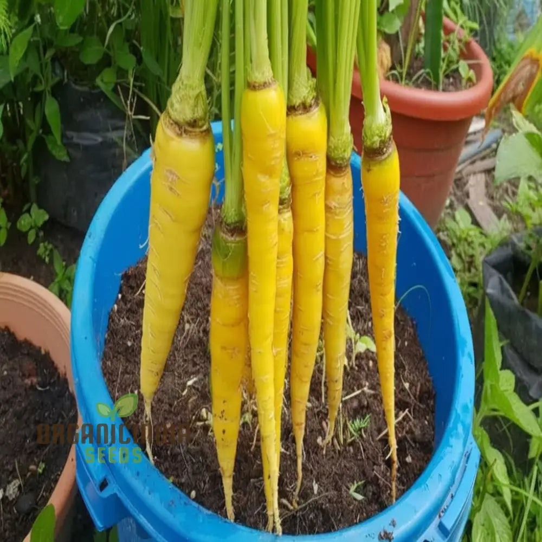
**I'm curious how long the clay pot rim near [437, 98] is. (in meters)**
0.26 m.

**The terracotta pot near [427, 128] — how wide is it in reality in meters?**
0.27 m.

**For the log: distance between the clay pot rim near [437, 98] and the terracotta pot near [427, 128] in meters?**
0.06 m.

